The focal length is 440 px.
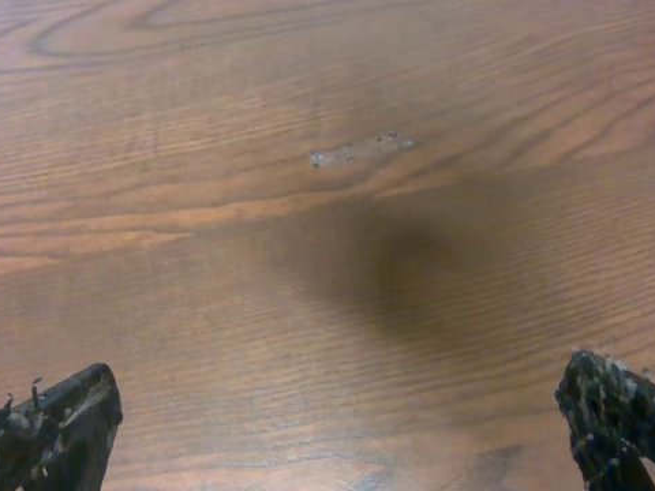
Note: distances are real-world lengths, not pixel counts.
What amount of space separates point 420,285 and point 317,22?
27.1cm

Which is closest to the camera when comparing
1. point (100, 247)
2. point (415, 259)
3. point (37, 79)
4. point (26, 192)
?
point (415, 259)

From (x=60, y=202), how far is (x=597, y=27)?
47.8 cm

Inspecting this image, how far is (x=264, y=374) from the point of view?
0.292m

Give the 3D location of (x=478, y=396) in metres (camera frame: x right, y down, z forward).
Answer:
(0.094, 0.094, 0.274)

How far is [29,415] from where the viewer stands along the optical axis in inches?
2.72

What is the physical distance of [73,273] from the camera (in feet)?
1.100

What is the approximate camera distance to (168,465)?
10.86 inches

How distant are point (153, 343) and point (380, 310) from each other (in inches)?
6.25

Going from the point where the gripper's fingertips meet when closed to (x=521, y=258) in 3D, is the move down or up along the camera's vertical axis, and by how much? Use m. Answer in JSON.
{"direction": "up", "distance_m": 0.025}

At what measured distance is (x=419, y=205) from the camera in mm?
329

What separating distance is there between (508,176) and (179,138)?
26.8 cm

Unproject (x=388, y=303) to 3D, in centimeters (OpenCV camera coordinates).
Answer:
(4.1, 3.9, 30.3)

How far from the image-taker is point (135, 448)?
0.924 ft

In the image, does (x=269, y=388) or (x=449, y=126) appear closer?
(x=269, y=388)

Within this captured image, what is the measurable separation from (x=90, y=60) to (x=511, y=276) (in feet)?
1.388

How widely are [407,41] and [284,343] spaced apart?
11.15 inches

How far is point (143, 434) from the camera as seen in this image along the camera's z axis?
0.285 metres

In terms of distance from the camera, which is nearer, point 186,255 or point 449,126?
point 186,255

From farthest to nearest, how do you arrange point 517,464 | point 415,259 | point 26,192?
1. point 26,192
2. point 415,259
3. point 517,464

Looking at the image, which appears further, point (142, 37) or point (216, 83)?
point (142, 37)

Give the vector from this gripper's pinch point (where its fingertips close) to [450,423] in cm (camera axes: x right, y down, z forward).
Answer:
(7.6, 7.4, 17.5)

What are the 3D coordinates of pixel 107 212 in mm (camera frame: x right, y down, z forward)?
(-176, -27, 353)

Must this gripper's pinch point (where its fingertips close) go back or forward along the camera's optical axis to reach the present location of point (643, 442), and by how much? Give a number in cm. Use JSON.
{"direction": "back", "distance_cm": 2.2}

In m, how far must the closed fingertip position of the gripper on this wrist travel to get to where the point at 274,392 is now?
0.205

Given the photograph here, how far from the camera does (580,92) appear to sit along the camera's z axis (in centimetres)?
35.4

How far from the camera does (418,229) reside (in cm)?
32.1
